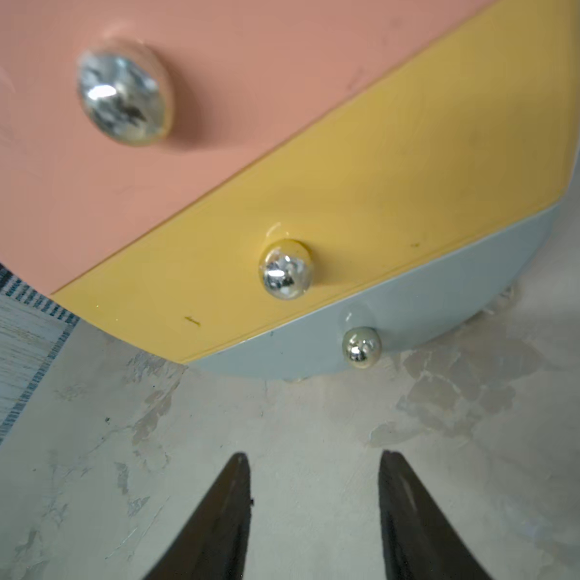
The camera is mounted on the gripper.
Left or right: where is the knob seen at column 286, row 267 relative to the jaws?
Looks like left.
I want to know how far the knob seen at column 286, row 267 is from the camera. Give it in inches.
4 inches from the camera.
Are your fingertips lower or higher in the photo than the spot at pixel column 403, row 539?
The fingertips are higher in the photo.
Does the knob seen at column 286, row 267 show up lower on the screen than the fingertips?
No.
